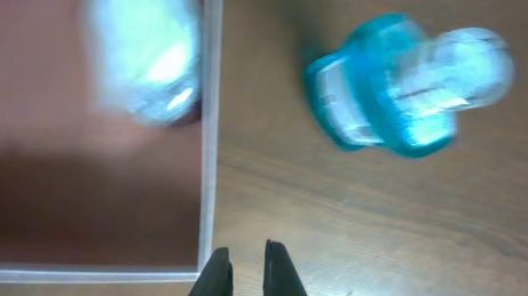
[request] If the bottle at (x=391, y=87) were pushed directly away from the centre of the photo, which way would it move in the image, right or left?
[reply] Right.
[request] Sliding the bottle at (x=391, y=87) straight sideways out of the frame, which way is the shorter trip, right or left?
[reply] Right.
